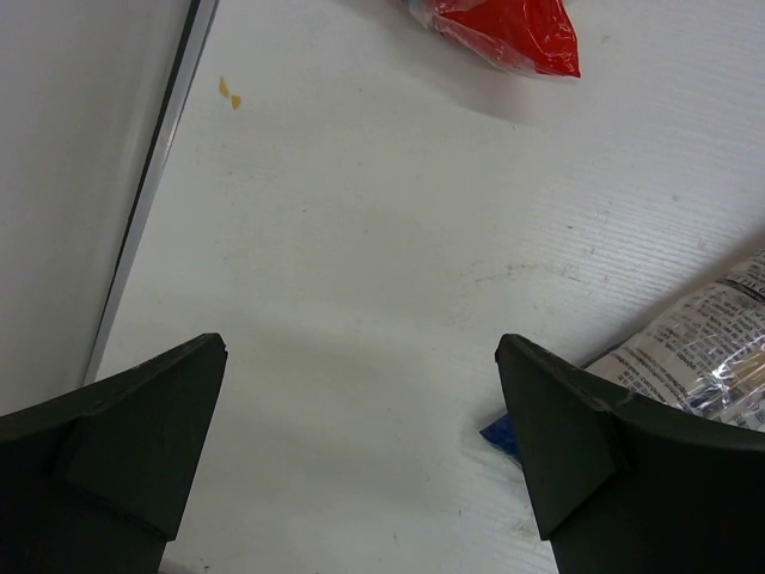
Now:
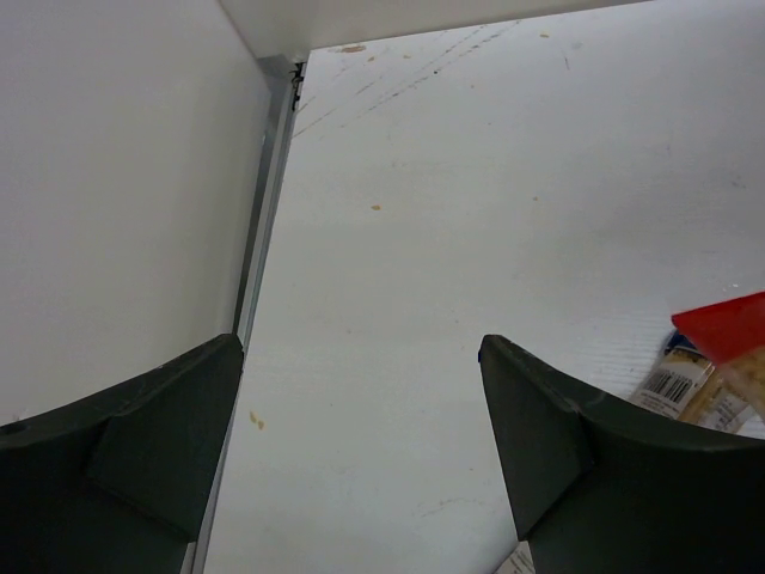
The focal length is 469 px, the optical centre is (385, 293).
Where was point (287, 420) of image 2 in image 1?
[281, 101]
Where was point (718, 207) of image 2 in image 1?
out of view
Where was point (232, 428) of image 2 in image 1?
[187, 99]
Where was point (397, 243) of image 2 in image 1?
out of view
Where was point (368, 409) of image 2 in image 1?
[422, 107]
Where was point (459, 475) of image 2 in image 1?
[550, 232]
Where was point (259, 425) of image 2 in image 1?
[234, 101]
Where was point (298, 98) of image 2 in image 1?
out of view
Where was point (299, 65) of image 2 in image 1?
out of view
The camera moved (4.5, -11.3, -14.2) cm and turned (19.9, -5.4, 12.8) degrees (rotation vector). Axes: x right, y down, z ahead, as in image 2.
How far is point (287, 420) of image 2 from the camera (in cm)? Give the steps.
Same point in image 1: (281, 101)
Lens distortion: small
Without the rotation = (281, 101) rotated by (-19.9, 5.4, -12.8) degrees = (313, 294)
Parallax in y = 294 − 420 = -126 px
Pixels from centre = 294 − 293 = 1 px
Depth = (focal length × move down − pixels from centre × move ahead) / parallax = (469 × (-11.3) − 1 × (-14.2)) / (-126) = (-5299.7 − (-14.2)) / (-126) = -5285.5 / (-126) = 41.9 cm
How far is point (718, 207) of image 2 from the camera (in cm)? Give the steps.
Same point in image 1: out of view, so can't triangulate
Depth ≈ 37.5 cm
